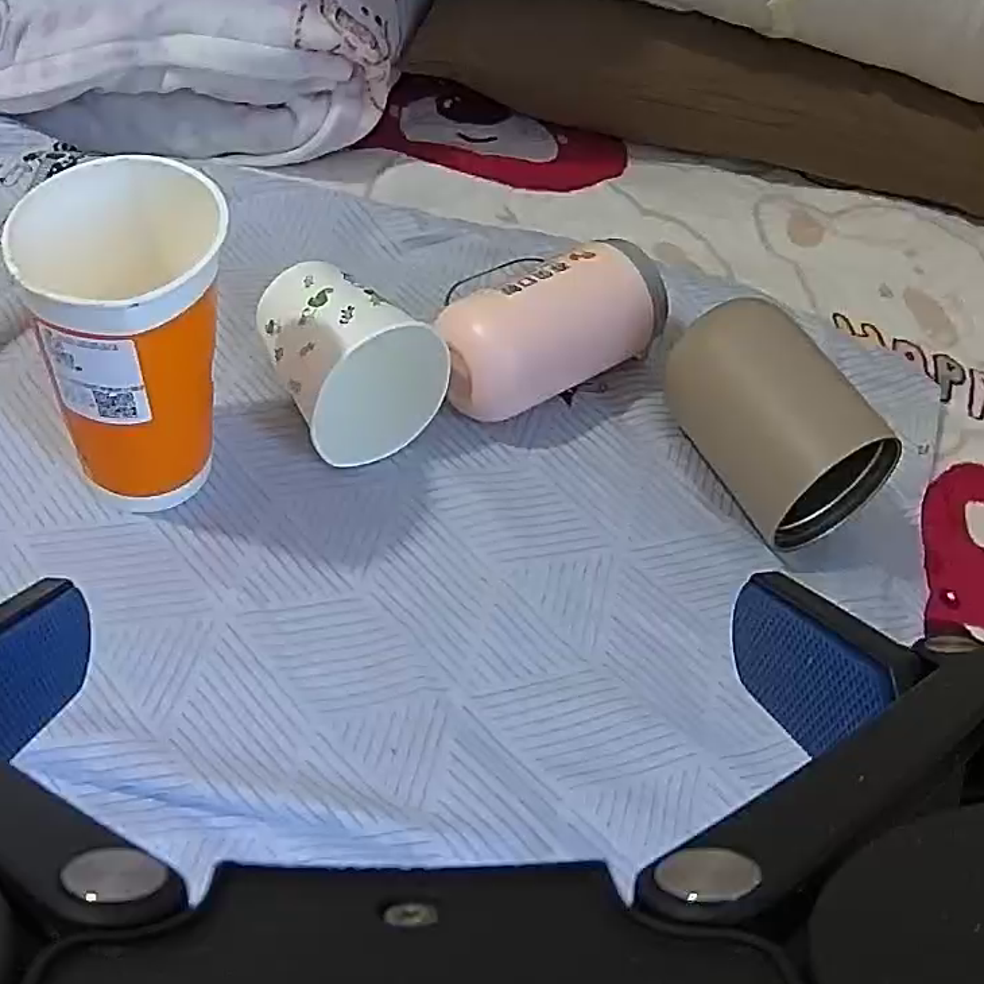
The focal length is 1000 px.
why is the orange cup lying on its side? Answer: it isn't, the orange cup is standing upright.
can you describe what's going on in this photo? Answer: a black gripper with blue pads is open over a pale blue cloth with a striped geometric pattern. a few cups and a bottle sit in a rough row on the cloth, some upright and some tipped over. behind them there's bedding with cartoon prints and a folded blanket.
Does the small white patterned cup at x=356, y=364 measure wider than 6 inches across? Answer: nope
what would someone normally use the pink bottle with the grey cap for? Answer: it's normally used for carrying and storing drinks.
